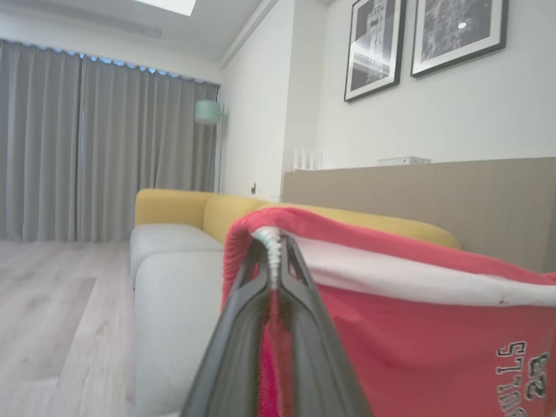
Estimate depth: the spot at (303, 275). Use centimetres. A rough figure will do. Around 8 cm.
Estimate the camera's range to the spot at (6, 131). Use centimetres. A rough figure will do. The depth is 276 cm.
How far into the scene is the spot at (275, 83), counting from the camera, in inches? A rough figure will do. It's 88 in away.
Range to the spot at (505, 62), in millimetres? The depth is 1070 mm.
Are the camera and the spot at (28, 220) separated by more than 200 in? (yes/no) No
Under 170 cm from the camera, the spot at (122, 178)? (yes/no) No
